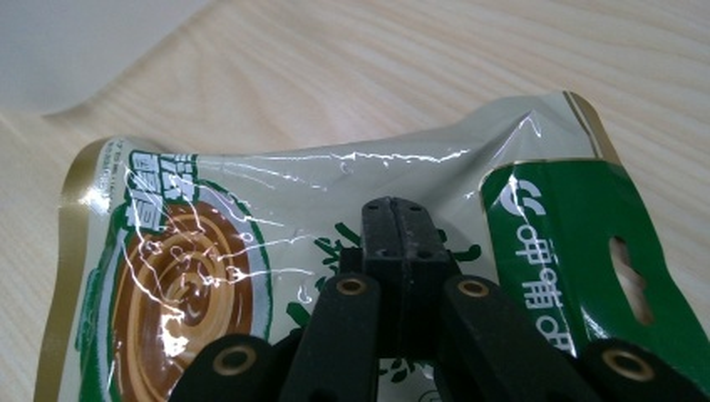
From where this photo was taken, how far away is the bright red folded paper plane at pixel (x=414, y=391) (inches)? Bright red folded paper plane not found
